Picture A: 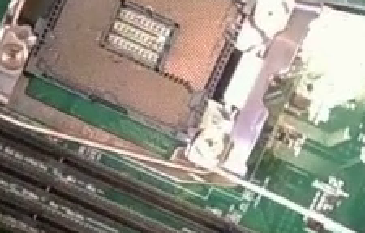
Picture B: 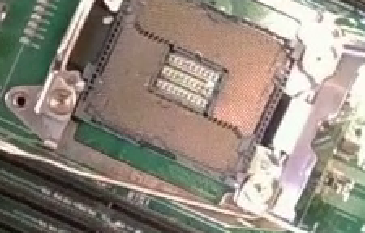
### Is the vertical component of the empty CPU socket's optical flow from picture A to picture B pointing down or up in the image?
down

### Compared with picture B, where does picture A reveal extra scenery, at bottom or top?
bottom

